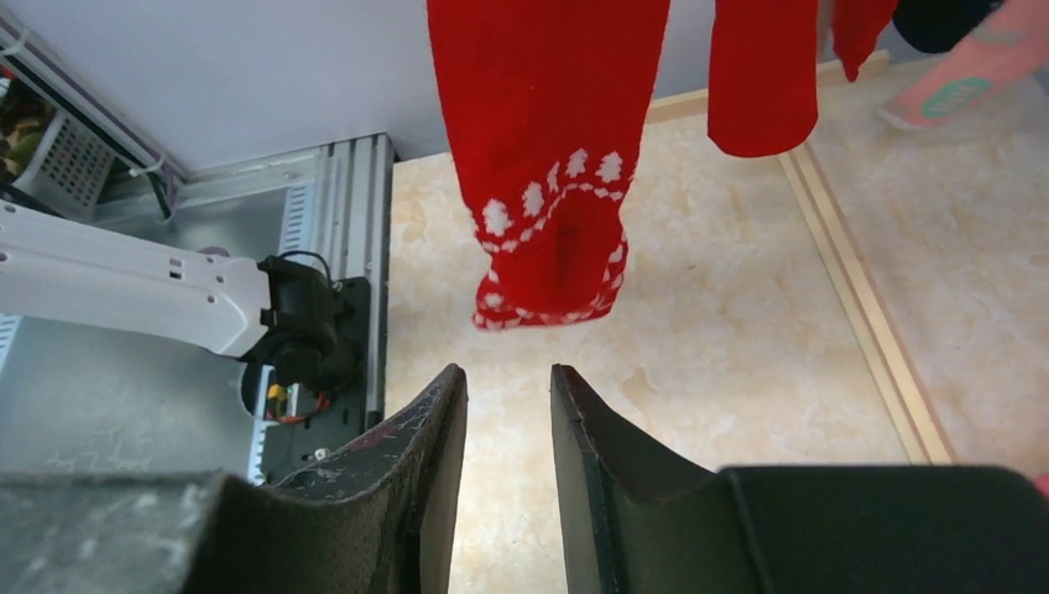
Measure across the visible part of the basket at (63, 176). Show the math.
True size ~ 9.1 cm
Edge pixels: (37, 148), (102, 187)
Size in the image = sqrt((102 - 37)**2 + (187 - 148)**2) = 76 px
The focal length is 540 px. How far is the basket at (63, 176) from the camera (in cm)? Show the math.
Distance from the camera = focal length * true size / size in the image = 540 * 9.1 / 76 = 64.7 cm
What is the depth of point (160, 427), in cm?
55.0
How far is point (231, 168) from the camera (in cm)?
70.3
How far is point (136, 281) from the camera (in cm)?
34.6
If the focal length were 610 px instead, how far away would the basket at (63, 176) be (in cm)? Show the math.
Distance from the camera = focal length * true size / size in the image = 610 * 9.1 / 76 = 73.0 cm
